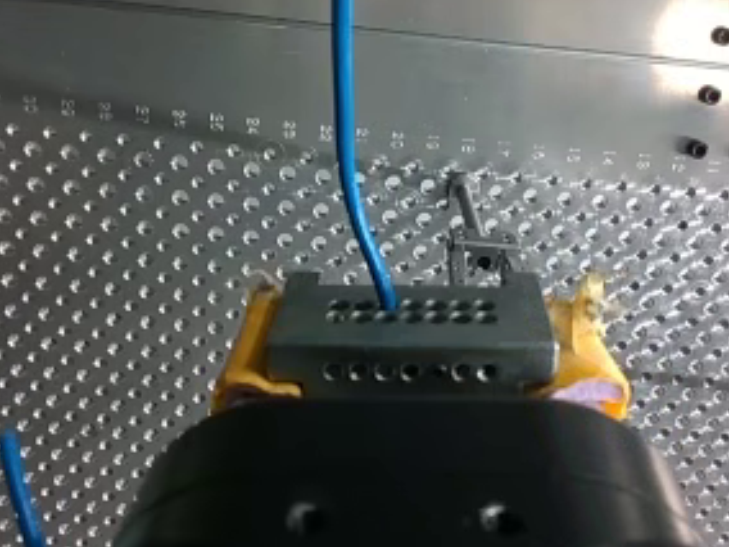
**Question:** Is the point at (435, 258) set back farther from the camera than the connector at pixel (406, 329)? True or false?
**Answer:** True.

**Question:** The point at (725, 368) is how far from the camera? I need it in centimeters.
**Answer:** 48 cm.

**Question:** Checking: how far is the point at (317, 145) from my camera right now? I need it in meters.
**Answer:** 0.43 m.

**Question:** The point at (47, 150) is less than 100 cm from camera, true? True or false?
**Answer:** True.

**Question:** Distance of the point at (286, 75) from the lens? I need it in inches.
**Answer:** 16 in.

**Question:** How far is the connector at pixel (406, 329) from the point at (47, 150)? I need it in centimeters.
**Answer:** 38 cm.

